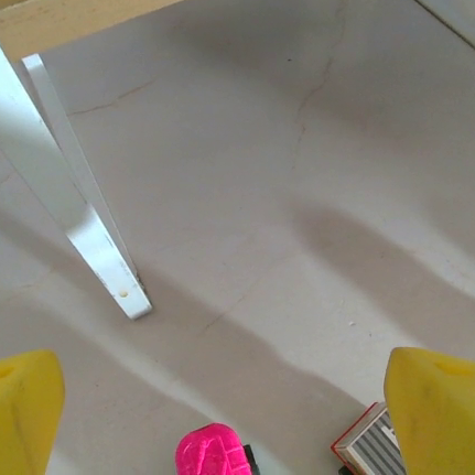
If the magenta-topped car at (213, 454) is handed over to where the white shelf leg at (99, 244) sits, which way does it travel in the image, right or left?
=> Left.
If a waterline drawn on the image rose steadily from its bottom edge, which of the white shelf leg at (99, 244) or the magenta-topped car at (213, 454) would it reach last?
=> The white shelf leg.
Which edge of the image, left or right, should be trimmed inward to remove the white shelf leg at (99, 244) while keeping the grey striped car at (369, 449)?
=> Left.
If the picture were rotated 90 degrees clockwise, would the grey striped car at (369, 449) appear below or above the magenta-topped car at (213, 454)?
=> Below.
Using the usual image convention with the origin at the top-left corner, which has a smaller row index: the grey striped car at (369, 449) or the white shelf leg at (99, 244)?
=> The white shelf leg.
